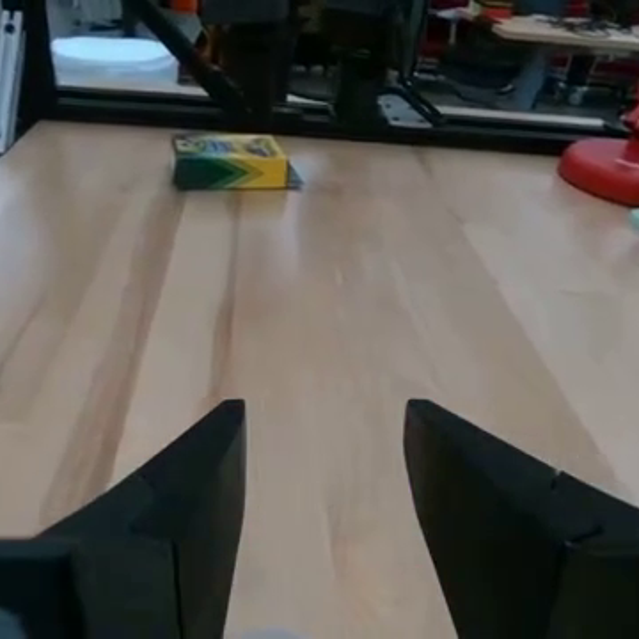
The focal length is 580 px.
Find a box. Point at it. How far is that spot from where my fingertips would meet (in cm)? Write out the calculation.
Where the fingertips would meet: at (326, 420), depth ≈ 10.9 cm
Box: at (224, 160), depth ≈ 50.1 cm
Forward = object depth − fingertip depth = 50.1 − 10.9 = 39.2 cm
Right of the fingertips ≈ -5.0 cm
Down from the fingertips ≈ -16.0 cm
Straight-line distance = √(forward² + right² + down²) = √(39.2² + (-5.0)² + (-16.0)²) = 42.6 cm
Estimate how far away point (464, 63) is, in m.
3.263
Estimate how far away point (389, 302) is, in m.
0.384
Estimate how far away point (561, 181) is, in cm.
59.6
